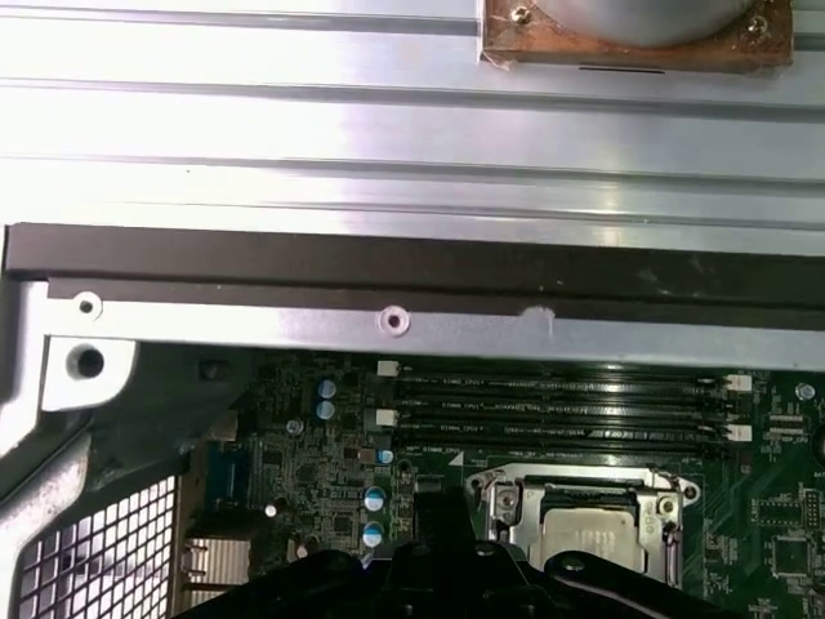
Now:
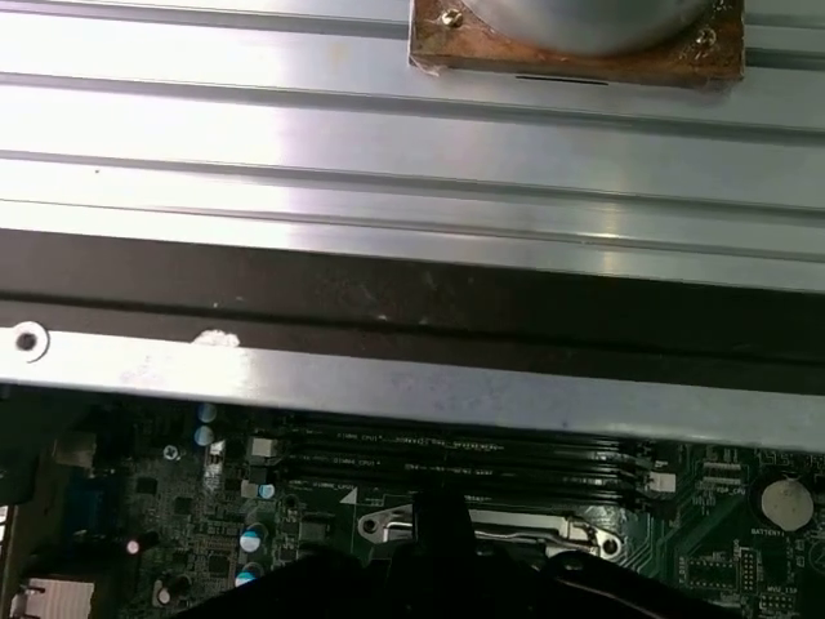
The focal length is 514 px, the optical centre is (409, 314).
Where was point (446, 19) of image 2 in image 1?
[515, 16]
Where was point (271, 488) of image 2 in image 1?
[390, 454]
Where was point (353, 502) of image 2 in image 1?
[460, 464]
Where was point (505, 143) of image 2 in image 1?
[572, 132]
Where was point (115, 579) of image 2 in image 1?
[256, 539]
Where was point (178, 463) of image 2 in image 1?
[299, 436]
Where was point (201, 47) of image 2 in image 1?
[283, 49]
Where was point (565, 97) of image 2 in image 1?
[625, 86]
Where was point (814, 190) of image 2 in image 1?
out of view
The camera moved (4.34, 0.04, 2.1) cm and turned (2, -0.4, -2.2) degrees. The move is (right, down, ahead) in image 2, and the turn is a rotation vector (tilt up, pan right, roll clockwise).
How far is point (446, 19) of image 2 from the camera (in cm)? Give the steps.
Same point in image 1: (515, 16)
Lens distortion: small
With the camera's turn undone = (515, 16) rotated by (-2, 0.4, 2.2) degrees = (528, 43)
Parallax in x = 528 − 446 = 82 px
Pixels from centre = 528 − 409 = 119 px
Depth = (focal length × move right − pixels from centre × move ahead) / parallax = (514 × 4.34 − 119 × 2.1) / 82 = (2230.76 − 249.9) / 82 = 1980.86 / 82 = 24.2 cm
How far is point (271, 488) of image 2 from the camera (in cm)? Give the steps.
Same point in image 1: (390, 454)
Lens distortion: small
With the camera's turn undone = (390, 454) rotated by (-2, 0.4, 2.2) degrees = (388, 473)
Parallax in x = 388 − 271 = 117 px
Pixels from centre = 388 − 409 = -21 px
Depth = (focal length × move right − pixels from centre × move ahead) / parallax = (514 × 4.34 − (-21) × 2.1) / 117 = (2230.76 − (-44.1)) / 117 = 2274.86 / 117 = 19.4 cm
